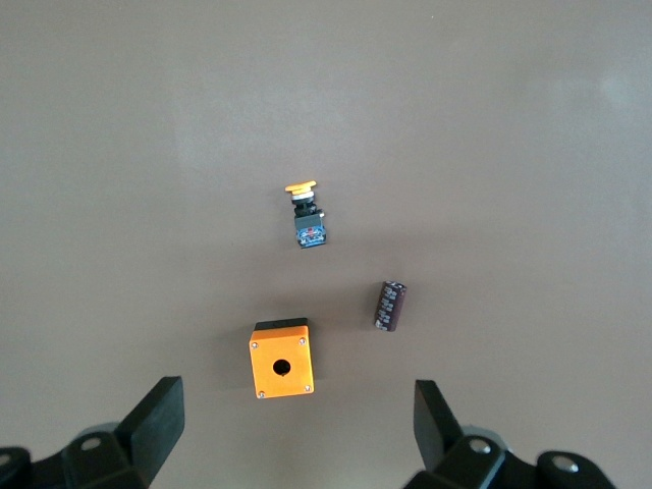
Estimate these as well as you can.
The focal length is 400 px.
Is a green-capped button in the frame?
no
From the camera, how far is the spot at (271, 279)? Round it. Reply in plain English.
The distance between the camera and the spot at (271, 279) comes out to 53 cm.
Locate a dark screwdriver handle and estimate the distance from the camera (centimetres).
I'd need a view that shows the dark screwdriver handle, and this one doesn't.
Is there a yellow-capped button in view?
yes
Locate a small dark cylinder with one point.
(389, 306)
